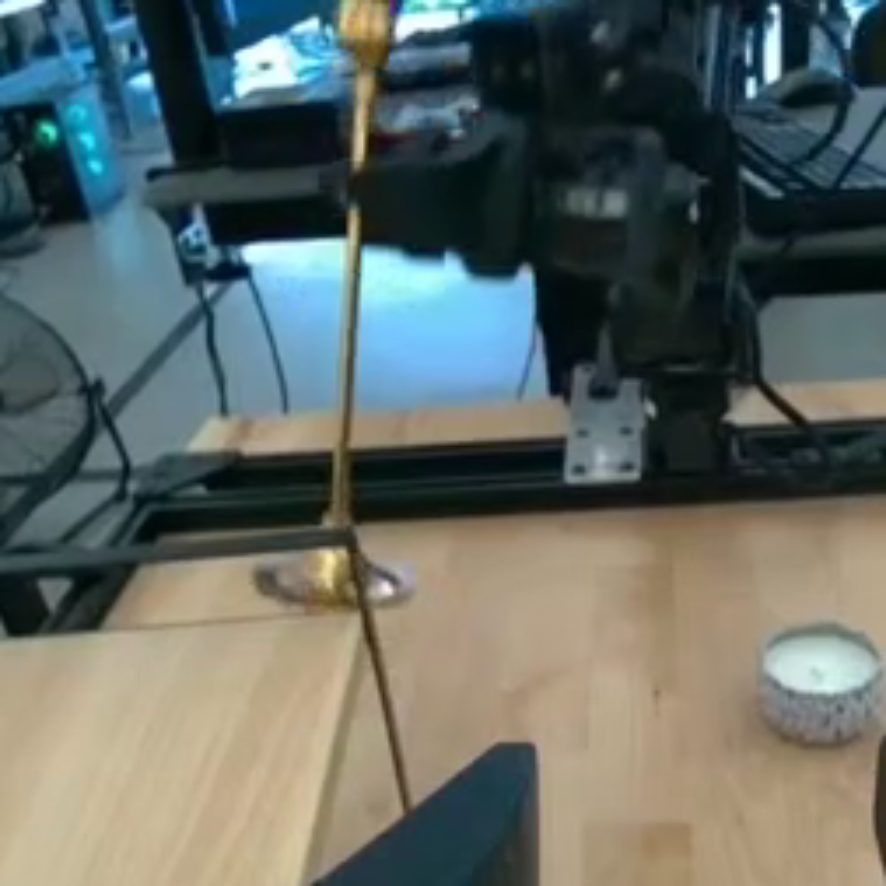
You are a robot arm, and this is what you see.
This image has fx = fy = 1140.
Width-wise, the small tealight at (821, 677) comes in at 6 centimeters.
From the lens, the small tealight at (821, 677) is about 54 centimeters away.
